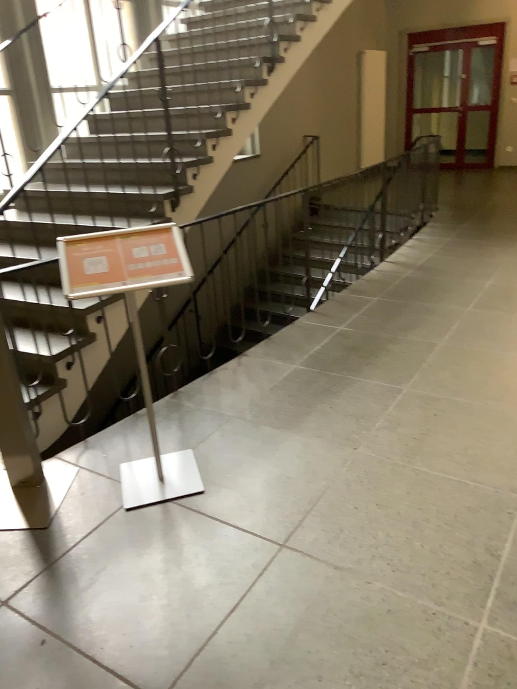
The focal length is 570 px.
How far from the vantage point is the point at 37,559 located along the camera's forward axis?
2074 millimetres

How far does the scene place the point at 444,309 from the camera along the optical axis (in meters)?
4.13

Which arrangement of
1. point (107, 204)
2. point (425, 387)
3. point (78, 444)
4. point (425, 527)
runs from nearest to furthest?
point (425, 527) < point (78, 444) < point (425, 387) < point (107, 204)

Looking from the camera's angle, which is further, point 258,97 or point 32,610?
point 258,97

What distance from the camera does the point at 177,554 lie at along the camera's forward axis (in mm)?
2049

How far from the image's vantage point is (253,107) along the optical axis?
453 centimetres

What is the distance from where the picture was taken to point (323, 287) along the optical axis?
14.9 feet

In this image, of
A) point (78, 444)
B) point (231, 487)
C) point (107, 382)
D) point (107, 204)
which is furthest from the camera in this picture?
point (107, 204)

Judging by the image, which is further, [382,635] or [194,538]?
[194,538]

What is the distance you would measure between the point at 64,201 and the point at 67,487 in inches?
99.8

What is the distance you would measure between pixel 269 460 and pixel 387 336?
1.54 m

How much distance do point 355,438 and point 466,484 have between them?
1.79 feet

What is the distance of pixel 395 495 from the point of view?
7.47 ft

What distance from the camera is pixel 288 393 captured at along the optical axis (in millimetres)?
3127

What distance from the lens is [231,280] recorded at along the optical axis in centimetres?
360

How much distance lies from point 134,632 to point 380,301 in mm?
3159

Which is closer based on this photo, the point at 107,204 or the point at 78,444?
the point at 78,444

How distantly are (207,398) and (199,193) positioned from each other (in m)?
1.70

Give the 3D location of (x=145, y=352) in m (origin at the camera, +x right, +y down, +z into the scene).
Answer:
(-0.60, 0.08, 3.07)

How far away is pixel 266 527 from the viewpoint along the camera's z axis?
7.07ft

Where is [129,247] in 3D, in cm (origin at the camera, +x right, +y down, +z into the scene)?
(-48, -33, 212)

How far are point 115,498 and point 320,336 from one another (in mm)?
1885

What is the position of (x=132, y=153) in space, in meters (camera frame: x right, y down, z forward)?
(-1.00, -1.47, 4.57)
